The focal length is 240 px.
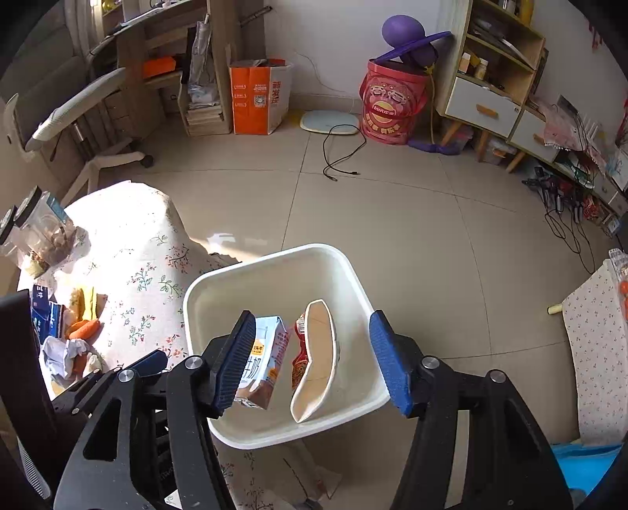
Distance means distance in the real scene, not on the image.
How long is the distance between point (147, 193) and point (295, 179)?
19.64 inches

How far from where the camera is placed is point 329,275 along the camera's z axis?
0.349 metres

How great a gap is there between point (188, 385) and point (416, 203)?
2.709 feet

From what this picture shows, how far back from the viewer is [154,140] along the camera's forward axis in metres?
1.015

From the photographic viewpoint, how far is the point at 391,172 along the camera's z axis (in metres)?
0.842

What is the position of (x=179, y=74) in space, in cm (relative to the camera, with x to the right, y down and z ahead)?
(-68.3, -92.5, 82.5)

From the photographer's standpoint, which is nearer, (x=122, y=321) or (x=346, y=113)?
(x=122, y=321)

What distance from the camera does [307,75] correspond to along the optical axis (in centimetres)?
95.4

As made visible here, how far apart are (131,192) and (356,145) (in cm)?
84.4

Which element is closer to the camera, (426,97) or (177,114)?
(426,97)

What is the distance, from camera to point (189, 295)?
281mm

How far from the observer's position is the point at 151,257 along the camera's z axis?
31.0cm

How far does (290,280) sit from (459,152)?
1.112 meters

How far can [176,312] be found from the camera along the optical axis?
272 mm

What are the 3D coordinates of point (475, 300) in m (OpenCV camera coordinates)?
(0.458, 0.125, 0.570)

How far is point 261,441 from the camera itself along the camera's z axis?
0.636 ft

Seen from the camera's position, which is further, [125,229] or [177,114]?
[177,114]

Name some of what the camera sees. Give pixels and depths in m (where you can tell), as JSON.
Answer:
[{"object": "carton", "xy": [263, 365]}, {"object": "bin", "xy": [275, 258], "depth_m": 0.316}]
